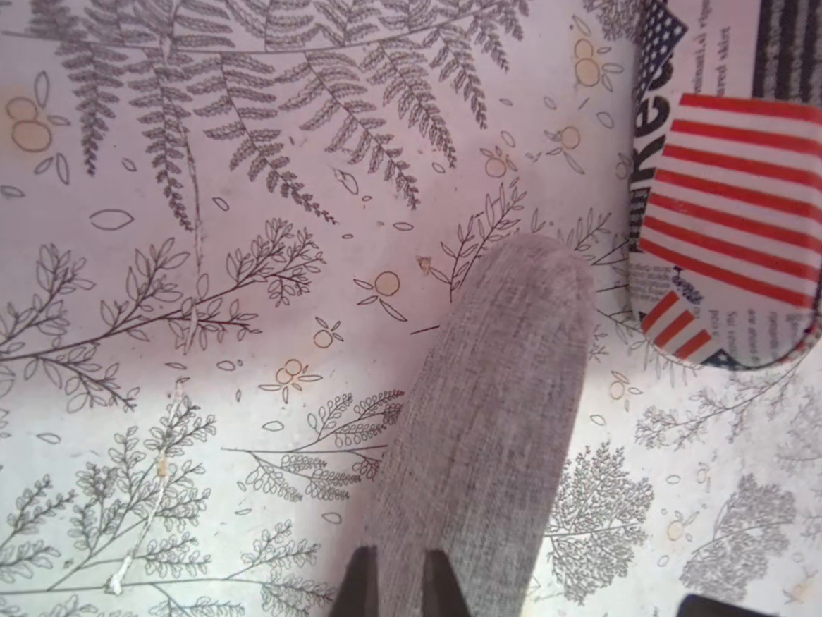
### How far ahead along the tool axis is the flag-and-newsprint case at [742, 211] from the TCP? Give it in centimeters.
~8 cm

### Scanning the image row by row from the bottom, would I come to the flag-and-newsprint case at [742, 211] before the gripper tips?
Nope

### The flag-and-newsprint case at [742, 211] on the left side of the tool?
Nope

